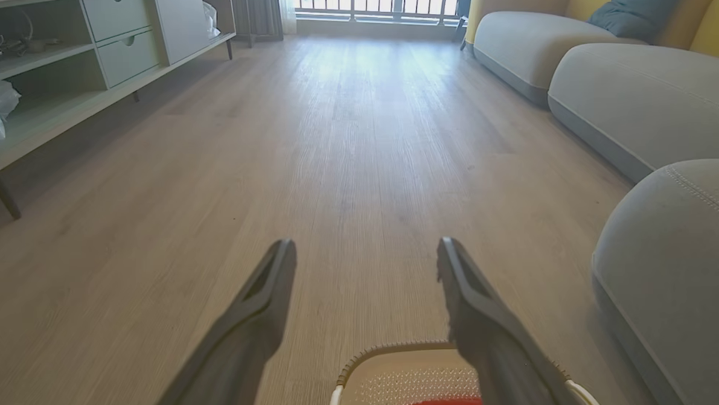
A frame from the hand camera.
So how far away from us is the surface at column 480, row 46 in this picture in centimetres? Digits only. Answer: 246.5
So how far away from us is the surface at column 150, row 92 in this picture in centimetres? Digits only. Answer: 187.8
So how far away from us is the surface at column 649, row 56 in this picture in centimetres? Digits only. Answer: 118.8
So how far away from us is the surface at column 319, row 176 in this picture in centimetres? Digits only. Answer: 118.1
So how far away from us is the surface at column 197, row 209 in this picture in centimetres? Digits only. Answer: 102.1
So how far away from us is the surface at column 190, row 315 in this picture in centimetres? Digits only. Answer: 71.7
